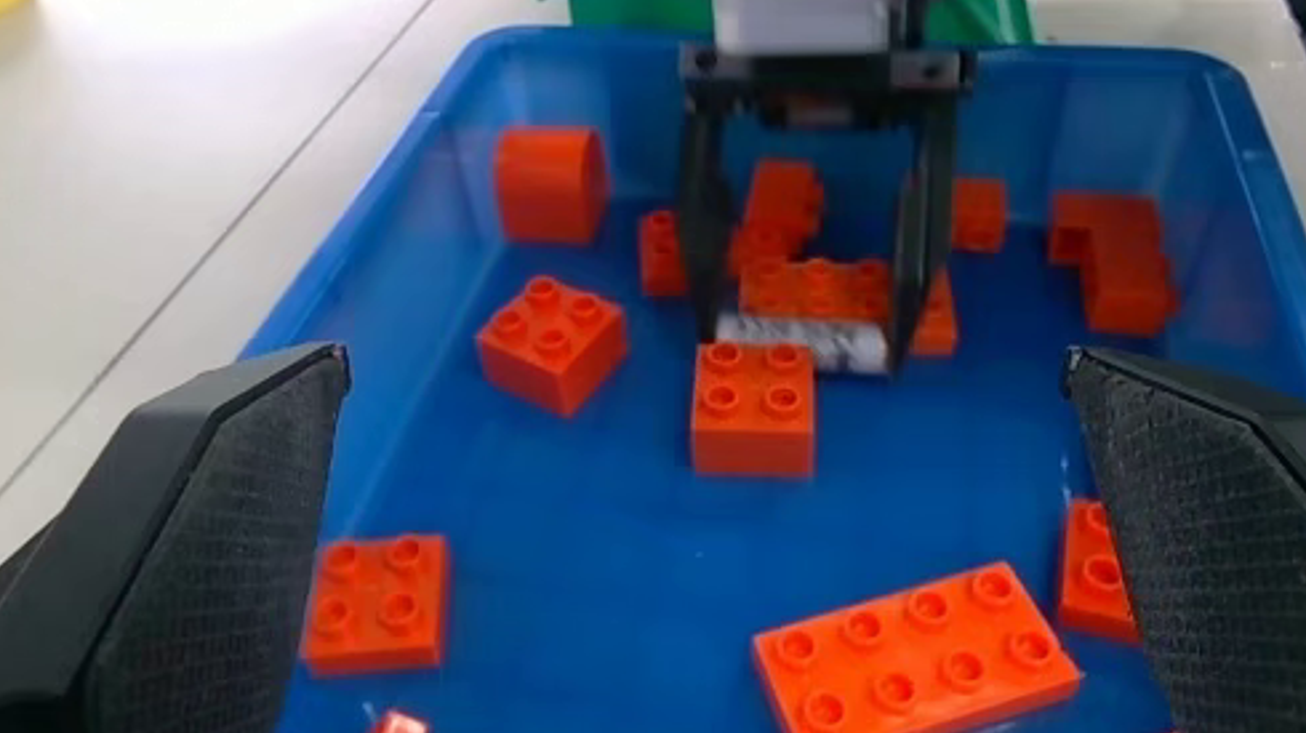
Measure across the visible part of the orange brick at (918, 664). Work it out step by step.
Actual size: about 5.9 cm
Edge pixels: (777, 711), (1045, 623)
Size in pixels = sqrt((1045 - 777)^2 + (711 - 623)^2) = 282 px
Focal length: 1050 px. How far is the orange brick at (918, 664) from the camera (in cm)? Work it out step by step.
Distance from the camera = focal length * actual size / size in pixels = 1050 * 5.9 / 282 = 22.0 cm
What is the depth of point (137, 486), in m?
0.068
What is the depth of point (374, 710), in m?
0.224
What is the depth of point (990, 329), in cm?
29.5
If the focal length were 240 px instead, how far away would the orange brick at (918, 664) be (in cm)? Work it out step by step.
Distance from the camera = focal length * actual size / size in pixels = 240 * 5.9 / 282 = 5.0 cm
